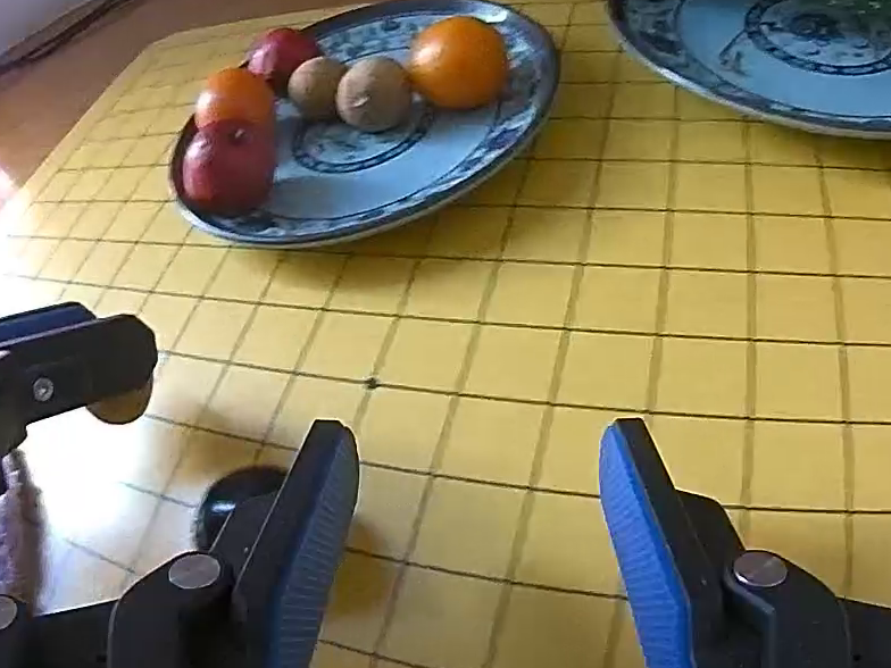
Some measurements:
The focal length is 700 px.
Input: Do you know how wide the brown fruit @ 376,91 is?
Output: 2.6 cm
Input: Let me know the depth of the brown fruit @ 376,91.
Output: 23.4 cm
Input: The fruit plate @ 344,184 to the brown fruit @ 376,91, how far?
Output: 3.4 cm
